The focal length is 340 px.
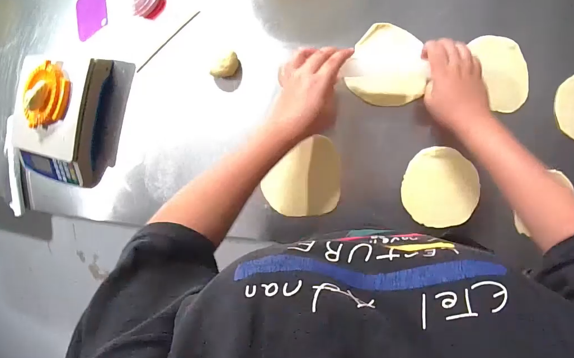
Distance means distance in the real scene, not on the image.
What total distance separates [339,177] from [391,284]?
28.8 centimetres

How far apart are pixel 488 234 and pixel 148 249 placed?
66.1 cm

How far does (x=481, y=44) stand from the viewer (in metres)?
0.42

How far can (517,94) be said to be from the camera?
41.2 centimetres

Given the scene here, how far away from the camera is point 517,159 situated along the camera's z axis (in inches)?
12.24

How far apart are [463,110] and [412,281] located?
23.7 centimetres

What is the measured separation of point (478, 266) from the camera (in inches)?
7.69

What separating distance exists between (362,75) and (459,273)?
33.3cm

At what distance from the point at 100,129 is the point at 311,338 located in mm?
521

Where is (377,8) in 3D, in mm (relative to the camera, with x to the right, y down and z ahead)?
(144, -313, 548)

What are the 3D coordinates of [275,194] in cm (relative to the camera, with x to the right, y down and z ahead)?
(-1.7, 2.2, 50.1)

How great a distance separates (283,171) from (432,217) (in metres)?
0.23

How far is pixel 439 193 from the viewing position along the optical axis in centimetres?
45.6

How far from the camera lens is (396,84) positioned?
1.475 feet

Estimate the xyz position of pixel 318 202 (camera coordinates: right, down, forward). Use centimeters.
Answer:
(4.6, 3.4, 49.1)

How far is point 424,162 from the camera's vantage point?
45.7 centimetres

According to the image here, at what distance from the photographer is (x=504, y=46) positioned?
1.344ft

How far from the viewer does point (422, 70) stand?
17.59 inches
